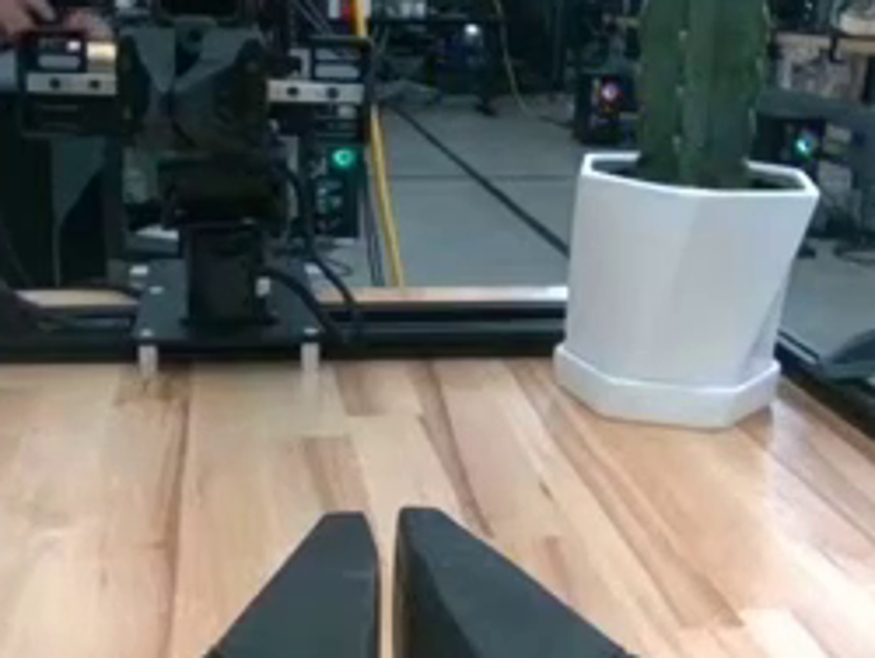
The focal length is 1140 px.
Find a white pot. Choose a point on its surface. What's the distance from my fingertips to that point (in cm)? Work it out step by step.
Where the fingertips would meet: at (388, 555), depth ≈ 10.9 cm
White pot: at (680, 264), depth ≈ 62.3 cm
Ahead = object depth - fingertip depth = 62.3 - 10.9 = 51.4 cm
Right of the fingertips ≈ 21.1 cm
Down from the fingertips ≈ -7.3 cm
Straight-line distance = √(ahead² + right² + down²) = √(51.4² + 21.1² + (-7.3)²) = 56.0 cm
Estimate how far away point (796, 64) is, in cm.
535.3
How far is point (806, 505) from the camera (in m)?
0.561
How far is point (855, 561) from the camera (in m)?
0.507
